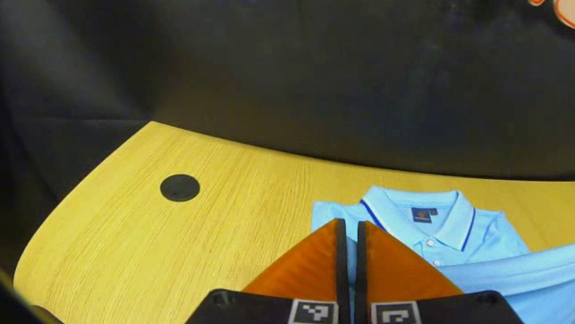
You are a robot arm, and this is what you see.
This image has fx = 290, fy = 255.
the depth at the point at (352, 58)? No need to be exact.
314mm
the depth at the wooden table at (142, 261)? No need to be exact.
244mm
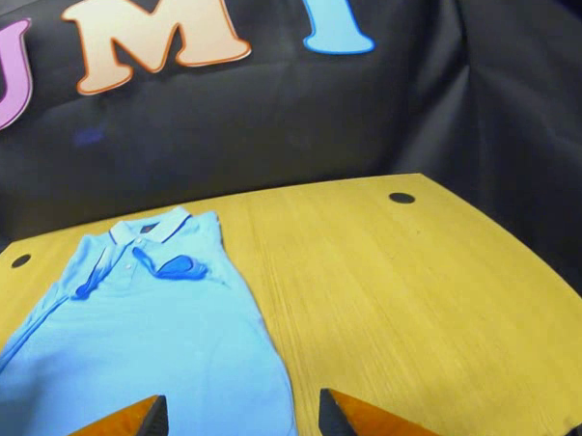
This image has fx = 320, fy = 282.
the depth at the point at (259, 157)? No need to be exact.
663mm
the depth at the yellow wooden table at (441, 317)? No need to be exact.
296mm
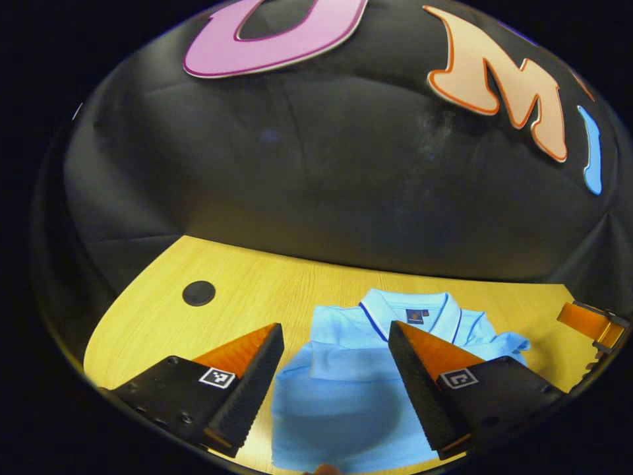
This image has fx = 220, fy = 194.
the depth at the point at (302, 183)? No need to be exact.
268mm
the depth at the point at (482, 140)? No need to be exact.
186mm
